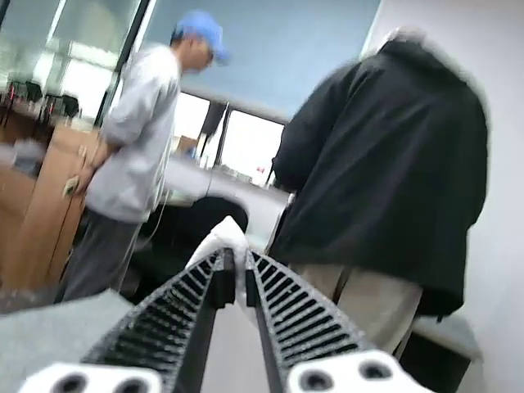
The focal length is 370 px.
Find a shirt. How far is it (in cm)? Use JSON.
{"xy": [124, 190], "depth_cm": 114.9}
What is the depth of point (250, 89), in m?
1.840
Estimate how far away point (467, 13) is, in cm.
160.5
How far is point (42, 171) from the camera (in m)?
1.645
